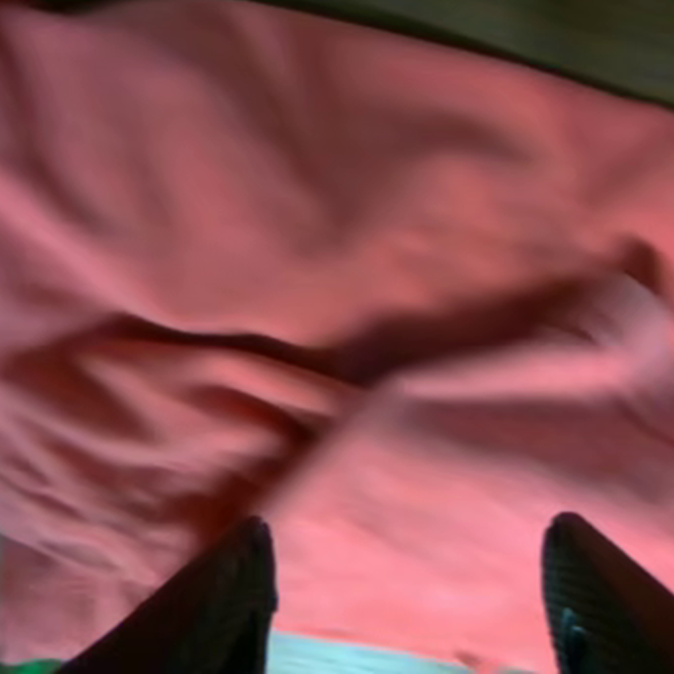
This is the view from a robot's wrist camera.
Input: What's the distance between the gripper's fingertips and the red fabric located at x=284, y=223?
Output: 9.0 cm
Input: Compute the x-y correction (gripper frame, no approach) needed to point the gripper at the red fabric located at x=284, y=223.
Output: left: 3.0 cm and up: 2.5 cm
